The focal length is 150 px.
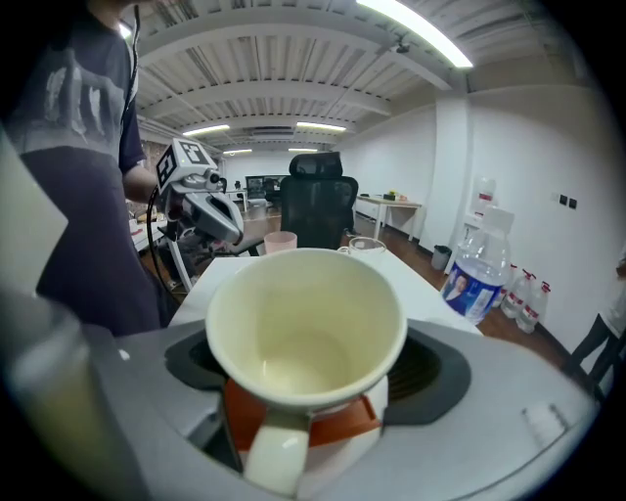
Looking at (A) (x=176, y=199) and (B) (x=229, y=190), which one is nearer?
(A) (x=176, y=199)

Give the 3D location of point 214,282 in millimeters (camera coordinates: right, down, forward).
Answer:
(-239, 91, 325)

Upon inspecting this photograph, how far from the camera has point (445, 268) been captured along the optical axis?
5.318 feet

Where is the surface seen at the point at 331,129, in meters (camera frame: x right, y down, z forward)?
(0.651, -3.727, 3.985)

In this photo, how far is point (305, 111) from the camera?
3.03m

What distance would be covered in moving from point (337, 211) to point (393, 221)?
2808mm

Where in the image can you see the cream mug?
(306, 327)

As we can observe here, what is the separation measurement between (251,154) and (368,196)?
4672 millimetres

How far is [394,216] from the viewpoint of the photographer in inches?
117.73

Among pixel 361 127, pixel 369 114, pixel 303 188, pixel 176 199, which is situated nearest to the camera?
pixel 176 199

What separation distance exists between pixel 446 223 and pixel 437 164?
34.59 inches

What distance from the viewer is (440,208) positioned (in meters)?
1.73

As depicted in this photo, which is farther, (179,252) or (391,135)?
(391,135)

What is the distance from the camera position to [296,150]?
193.89 inches

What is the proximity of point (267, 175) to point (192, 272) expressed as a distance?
502.1cm

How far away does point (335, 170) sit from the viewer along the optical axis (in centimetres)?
77.8

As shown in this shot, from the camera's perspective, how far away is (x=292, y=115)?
3.25 meters

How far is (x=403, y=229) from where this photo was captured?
279.4 centimetres
